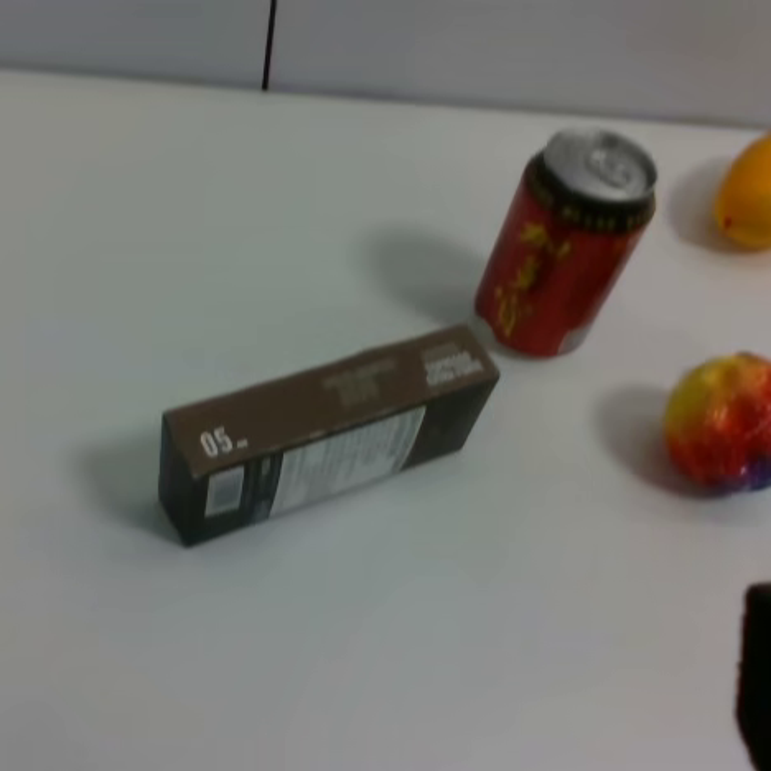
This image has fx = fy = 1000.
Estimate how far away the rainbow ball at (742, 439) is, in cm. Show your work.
Real span ≈ 6.2 cm
Opposite edges: (724, 358), (754, 488)
Apparent span = √((754 - 724)² + (488 - 358)²) = 133 px
Distance = focal length × real span / apparent span = 1000 × 6.2 / 133 = 46.6 cm
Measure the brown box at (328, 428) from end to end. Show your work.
Real span ≈ 15.5 cm
Opposite edges: (159, 485), (496, 372)
Apparent span = √((496 - 159)² + (485 - 372)²) = 355 px
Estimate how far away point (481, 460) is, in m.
0.491
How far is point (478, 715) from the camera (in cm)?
40.7
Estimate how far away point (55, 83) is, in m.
0.638
